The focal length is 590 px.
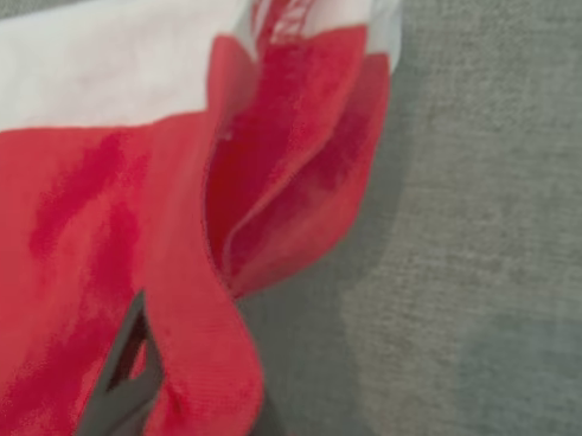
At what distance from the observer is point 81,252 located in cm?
12.8

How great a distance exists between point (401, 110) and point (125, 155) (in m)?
0.064

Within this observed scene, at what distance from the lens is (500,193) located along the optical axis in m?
0.133

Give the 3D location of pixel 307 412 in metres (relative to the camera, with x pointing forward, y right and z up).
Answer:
(0.127, 0.004, -0.042)

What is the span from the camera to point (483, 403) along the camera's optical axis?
12.3 cm

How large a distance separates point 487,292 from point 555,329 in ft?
0.044

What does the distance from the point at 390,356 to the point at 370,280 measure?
16 millimetres

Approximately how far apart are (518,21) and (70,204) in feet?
0.353

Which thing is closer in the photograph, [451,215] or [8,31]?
[451,215]

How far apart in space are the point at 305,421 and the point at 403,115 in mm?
71

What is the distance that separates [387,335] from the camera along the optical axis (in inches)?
5.07

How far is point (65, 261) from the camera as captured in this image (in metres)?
0.130

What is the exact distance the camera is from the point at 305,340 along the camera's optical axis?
13.1 cm

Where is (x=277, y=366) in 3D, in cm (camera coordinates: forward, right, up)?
(13.0, -0.3, -3.3)

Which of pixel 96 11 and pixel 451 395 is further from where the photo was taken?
pixel 96 11

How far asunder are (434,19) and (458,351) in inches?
2.92

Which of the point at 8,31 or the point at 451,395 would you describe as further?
the point at 8,31

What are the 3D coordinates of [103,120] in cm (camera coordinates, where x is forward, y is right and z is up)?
(14.2, -4.6, 2.5)

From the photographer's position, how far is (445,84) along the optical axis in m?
0.141

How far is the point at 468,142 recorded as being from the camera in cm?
13.7

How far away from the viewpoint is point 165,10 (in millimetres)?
145
